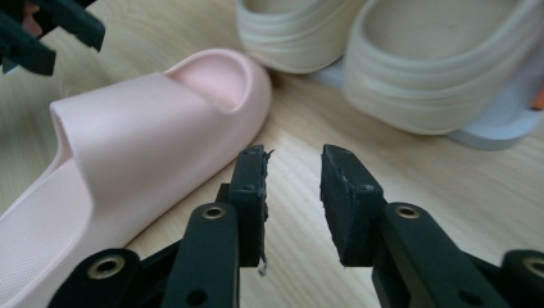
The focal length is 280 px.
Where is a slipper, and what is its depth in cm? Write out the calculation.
Pixel: (153, 131)
Edges: (63, 100), (155, 217)
Apparent size = sqrt((155 - 63)^2 + (217 - 100)^2) = 149 px
Actual size: about 9.1 cm
Depth = focal length * actual size / apparent size = 280 * 9.1 / 149 = 17.1 cm
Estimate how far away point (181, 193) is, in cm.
19.6
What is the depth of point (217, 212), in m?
0.073
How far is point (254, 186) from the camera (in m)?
0.078
